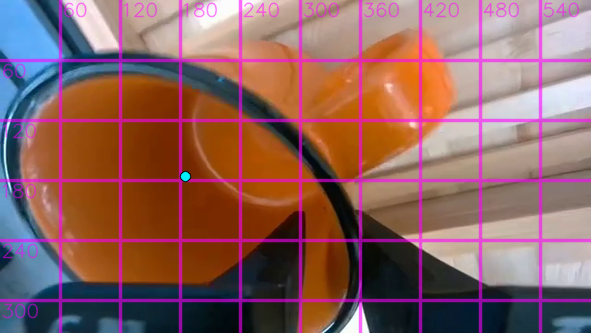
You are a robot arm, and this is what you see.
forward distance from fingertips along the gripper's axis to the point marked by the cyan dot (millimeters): 21
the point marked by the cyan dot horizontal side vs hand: left
